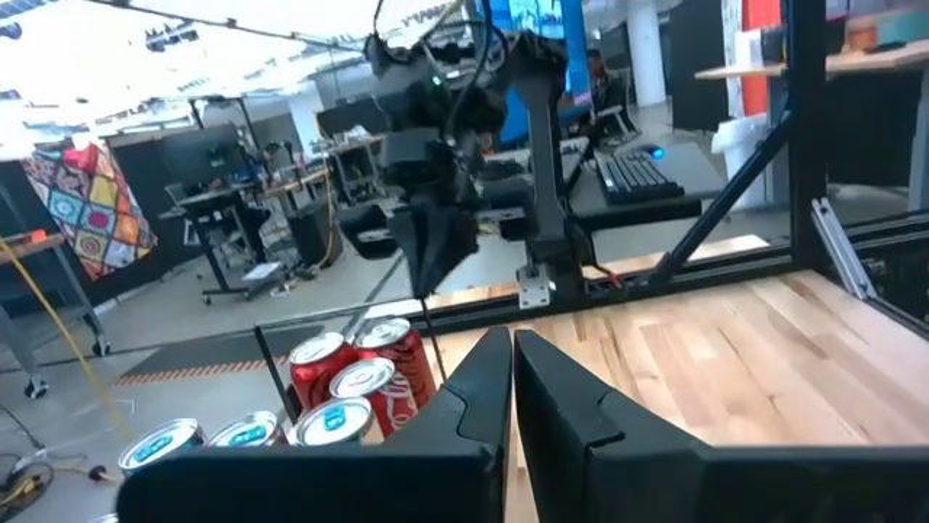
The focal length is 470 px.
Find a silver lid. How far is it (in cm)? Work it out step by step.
Position in the image: (324, 343)
Edges: (289, 358), (342, 338)
Span in the image = √((342 − 289)² + (358 − 338)²) = 57 px
Physical span ≈ 5.3 cm
Distance = focal length × physical span / span in the image = 470 × 5.3 / 57 = 43.7 cm
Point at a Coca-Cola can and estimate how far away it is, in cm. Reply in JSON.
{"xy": [369, 379], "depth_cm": 37.3}
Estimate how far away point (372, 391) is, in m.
0.356
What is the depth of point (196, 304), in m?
4.318
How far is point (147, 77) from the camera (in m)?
4.557
